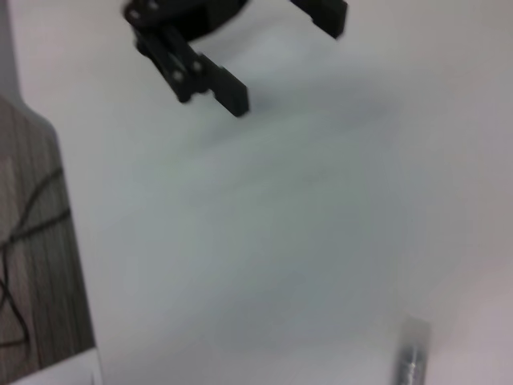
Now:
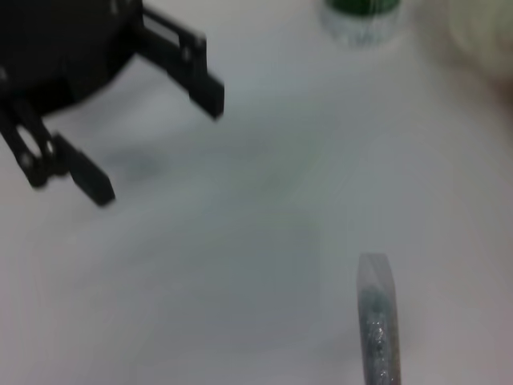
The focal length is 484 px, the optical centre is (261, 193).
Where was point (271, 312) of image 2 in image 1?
[377, 223]
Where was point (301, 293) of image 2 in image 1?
[408, 206]
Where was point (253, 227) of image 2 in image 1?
[357, 145]
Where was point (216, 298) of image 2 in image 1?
[322, 211]
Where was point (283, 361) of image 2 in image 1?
[390, 267]
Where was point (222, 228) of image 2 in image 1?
[326, 147]
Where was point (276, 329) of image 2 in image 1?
[383, 238]
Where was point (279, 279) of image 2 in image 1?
[384, 193]
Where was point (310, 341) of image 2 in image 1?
[417, 250]
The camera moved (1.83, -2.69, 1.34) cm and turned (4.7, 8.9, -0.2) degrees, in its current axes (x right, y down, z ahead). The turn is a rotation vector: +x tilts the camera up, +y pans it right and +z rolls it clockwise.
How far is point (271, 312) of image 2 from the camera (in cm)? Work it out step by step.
In image 1: (377, 223)
Lens distortion: small
Corrected for the turn = (377, 223) rotated by (-4.7, -8.9, 0.2) degrees = (300, 262)
Parallax in y = 262 − 312 = -50 px
Pixels from centre = 262 − 193 = 69 px
Depth = (focal length × move down − pixels from centre × move ahead) ÷ parallax = (484 × (-2.69) − 69 × 1.34) ÷ (-50) = (-1301.96 − 92.46) ÷ (-50) = -1394.42 ÷ (-50) = 27.9 cm
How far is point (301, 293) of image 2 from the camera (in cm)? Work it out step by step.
In image 1: (408, 206)
Lens distortion: small
Corrected for the turn = (408, 206) rotated by (-4.7, -8.9, 0.2) degrees = (329, 245)
Parallax in y = 245 − 293 = -48 px
Pixels from centre = 245 − 193 = 52 px
Depth = (focal length × move down − pixels from centre × move ahead) ÷ parallax = (484 × (-2.69) − 52 × 1.34) ÷ (-48) = (-1301.96 − 69.68) ÷ (-48) = -1371.64 ÷ (-48) = 28.6 cm
